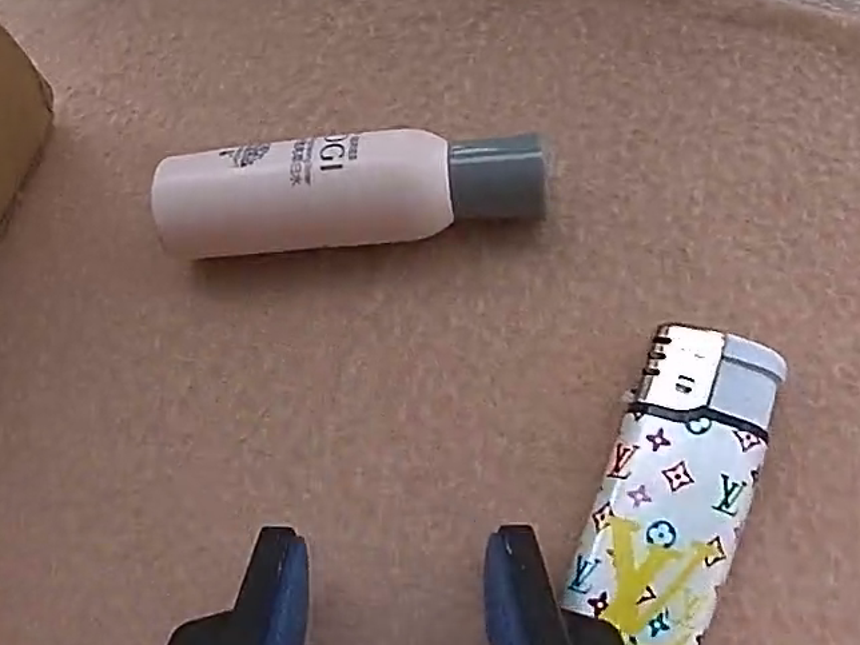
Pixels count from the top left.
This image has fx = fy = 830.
(1) To place the small pink bottle at the patterned lighter, would a person move it down or up in the picture?
Solution: down
(2) Pretend the robot grabs the patterned lighter and brings it to the small pink bottle. Does the gripper carry it left or right in the frame?
Solution: left
(3) Is the small pink bottle too wide for a parallel gripper with a 8.4 mm stroke? Return a boolean.
Solution: true
